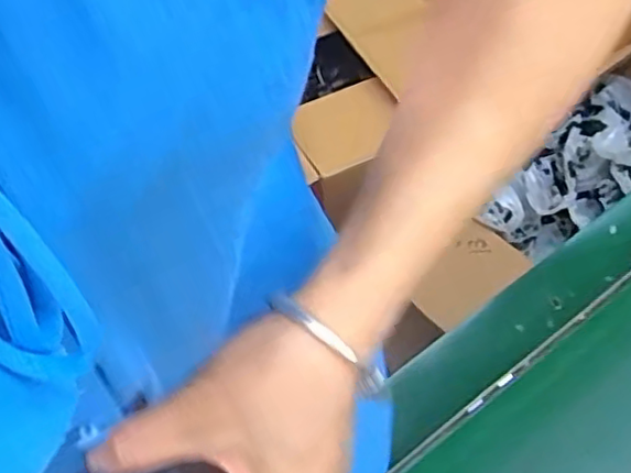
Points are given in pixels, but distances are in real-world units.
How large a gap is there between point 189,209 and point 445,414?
0.348 m

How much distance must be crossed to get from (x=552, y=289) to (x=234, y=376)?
13.06 inches

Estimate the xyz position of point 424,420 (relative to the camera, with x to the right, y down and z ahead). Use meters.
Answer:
(0.075, 0.127, 0.467)

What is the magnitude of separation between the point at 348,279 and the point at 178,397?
7.4 centimetres

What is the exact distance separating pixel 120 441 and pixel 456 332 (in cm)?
30.8

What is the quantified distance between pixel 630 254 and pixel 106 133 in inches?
18.71

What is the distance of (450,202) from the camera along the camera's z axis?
0.252 meters

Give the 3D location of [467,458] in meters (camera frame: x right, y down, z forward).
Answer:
(0.100, 0.147, 0.447)

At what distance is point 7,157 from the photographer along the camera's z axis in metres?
0.136

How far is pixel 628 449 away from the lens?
0.439 metres

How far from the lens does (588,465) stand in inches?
17.10

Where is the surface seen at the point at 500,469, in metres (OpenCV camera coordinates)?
(0.120, 0.151, 0.440)

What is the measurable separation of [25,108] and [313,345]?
0.137 meters

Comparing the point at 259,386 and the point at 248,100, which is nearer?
the point at 248,100

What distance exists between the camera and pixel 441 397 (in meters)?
0.473

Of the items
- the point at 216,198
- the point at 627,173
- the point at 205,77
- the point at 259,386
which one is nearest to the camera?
the point at 205,77

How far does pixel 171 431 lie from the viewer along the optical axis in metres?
0.241

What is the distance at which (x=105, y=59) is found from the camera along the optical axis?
0.130 meters

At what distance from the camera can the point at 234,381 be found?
0.243m

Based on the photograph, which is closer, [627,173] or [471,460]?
[471,460]

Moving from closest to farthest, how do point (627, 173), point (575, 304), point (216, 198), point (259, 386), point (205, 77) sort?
1. point (205, 77)
2. point (216, 198)
3. point (259, 386)
4. point (575, 304)
5. point (627, 173)

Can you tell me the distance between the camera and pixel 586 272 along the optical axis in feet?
1.676
